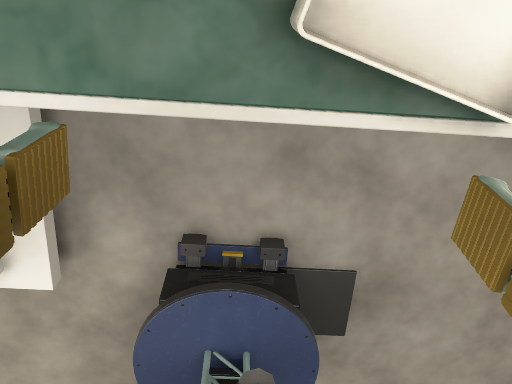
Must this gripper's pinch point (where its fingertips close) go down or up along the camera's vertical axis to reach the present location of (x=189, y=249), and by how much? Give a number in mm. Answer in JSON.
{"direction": "down", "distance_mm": 166}

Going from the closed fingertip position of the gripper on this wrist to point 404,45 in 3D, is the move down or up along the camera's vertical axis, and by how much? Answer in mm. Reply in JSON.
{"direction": "up", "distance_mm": 94}

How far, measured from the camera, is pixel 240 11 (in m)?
0.300

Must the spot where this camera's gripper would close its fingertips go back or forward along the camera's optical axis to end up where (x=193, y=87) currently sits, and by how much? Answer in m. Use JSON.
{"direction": "forward", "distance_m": 0.115}

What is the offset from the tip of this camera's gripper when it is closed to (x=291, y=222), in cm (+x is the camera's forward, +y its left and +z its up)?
(112.3, -9.8, -9.3)

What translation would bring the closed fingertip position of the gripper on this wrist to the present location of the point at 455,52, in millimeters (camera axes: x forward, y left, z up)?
(105, -131, 90)

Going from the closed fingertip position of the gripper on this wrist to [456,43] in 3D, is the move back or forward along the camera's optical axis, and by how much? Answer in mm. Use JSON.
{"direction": "forward", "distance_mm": 103}

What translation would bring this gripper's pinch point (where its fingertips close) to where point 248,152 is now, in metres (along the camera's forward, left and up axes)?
(1.032, 0.025, 0.103)

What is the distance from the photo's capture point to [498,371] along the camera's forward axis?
5.191 feet

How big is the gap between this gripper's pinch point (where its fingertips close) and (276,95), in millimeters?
135

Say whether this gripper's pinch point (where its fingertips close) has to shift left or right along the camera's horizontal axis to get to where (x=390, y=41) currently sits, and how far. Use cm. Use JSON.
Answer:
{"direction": "right", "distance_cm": 8.5}

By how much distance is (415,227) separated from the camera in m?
1.342

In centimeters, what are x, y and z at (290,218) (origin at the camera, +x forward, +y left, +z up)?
(132.2, -10.0, -7.7)

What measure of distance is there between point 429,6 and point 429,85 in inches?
2.51

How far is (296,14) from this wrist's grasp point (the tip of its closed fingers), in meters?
0.122

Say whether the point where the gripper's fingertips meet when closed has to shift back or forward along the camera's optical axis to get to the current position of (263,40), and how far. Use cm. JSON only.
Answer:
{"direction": "forward", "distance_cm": 10.3}

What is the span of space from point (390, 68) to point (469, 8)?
83mm

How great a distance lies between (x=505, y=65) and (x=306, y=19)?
14.2 cm

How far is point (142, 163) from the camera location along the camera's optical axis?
4.084ft

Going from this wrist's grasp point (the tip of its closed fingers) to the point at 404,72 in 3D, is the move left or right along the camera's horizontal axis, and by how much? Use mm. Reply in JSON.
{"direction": "right", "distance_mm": 89}
